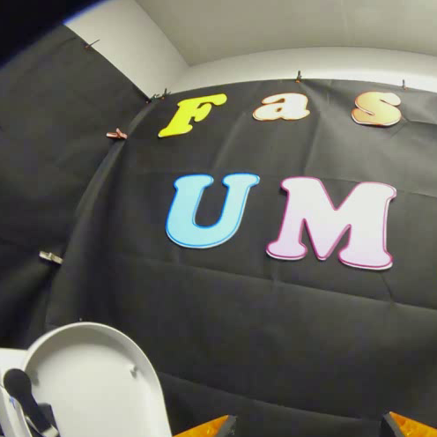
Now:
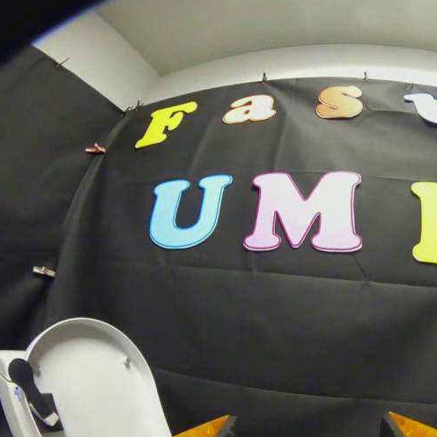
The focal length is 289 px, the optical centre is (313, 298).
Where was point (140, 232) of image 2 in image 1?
[156, 226]
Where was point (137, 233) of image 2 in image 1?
[153, 227]
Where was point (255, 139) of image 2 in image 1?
[286, 139]
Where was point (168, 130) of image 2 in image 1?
[194, 122]
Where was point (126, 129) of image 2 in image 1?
[150, 117]
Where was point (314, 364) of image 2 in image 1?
[330, 383]
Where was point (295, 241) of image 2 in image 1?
[322, 253]
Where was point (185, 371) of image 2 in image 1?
[192, 378]
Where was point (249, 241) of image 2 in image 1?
[273, 248]
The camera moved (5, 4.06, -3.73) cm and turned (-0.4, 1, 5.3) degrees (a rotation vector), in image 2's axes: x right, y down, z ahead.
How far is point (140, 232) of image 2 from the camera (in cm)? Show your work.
Match in image 1: (156, 226)
Lens distortion: too large to triangulate
Estimated depth ≈ 95.0 cm
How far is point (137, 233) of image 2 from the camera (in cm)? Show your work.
Match in image 1: (153, 227)
Lens distortion: too large to triangulate
Estimated depth ≈ 95.0 cm
